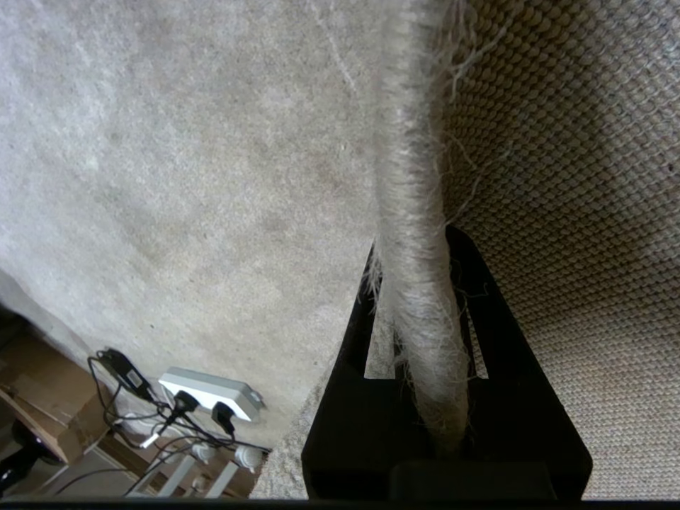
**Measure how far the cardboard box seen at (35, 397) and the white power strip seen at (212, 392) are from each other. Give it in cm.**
about 57.5 cm

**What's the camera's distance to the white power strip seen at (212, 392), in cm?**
about 67.4 cm

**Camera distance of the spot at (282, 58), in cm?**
about 27.5 cm

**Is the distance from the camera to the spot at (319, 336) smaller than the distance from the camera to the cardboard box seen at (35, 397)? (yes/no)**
yes

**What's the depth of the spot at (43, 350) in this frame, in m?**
about 1.053 m

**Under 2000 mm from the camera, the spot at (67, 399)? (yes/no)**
yes

